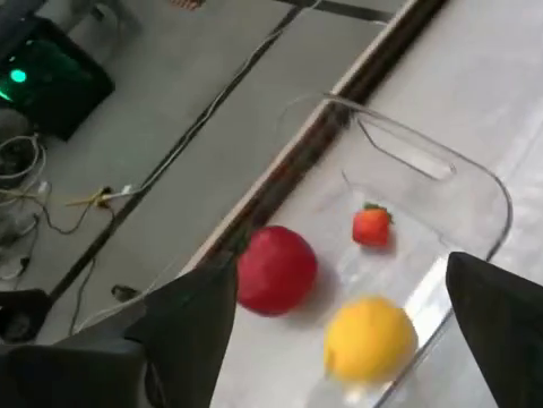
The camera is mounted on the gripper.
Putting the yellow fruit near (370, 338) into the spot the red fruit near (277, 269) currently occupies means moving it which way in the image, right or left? Left.
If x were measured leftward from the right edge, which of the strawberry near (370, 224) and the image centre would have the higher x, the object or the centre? The centre.
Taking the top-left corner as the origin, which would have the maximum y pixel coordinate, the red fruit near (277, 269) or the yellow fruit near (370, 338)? The yellow fruit.
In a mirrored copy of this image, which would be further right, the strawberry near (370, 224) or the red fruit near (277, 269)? The red fruit.
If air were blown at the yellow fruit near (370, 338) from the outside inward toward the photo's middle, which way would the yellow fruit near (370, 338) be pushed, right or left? Left.
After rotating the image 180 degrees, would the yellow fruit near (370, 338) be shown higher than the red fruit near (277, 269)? Yes.
